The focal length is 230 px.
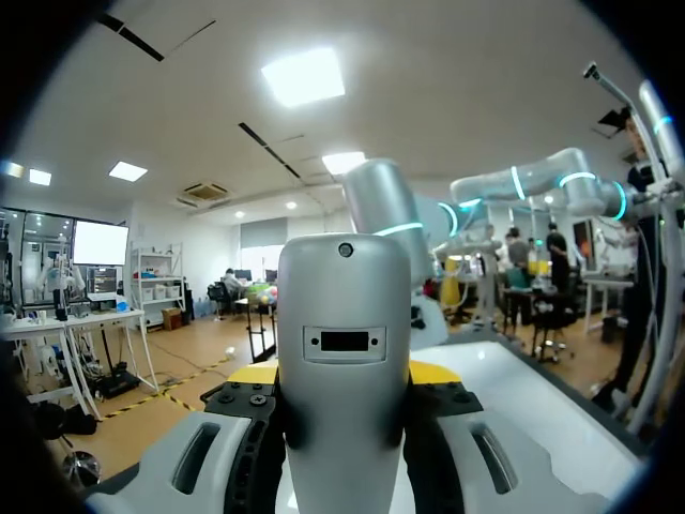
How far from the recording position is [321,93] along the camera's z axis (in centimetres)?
157.9

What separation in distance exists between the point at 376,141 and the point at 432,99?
1045 mm

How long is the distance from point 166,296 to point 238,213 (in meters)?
2.485

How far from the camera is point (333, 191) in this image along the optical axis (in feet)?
13.611

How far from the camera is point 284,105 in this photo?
177.0 cm

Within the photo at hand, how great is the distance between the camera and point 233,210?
14.717 ft

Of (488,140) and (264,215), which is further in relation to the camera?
(264,215)

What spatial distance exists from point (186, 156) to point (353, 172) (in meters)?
3.170

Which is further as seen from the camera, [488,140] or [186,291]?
[186,291]

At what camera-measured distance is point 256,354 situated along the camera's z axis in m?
2.337

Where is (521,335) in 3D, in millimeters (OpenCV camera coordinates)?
(2252, 918, 2199)

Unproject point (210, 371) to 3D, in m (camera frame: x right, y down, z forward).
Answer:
(-1.461, 1.128, 1.895)

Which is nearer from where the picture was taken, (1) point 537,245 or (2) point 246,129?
(2) point 246,129

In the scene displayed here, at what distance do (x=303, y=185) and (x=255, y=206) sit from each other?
125.4 cm

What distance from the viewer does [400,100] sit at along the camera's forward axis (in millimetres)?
1786

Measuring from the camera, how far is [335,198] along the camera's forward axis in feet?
14.923

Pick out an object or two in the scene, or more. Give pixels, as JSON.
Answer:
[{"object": "probe", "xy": [346, 352]}]

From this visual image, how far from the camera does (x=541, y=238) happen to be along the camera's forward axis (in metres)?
3.249
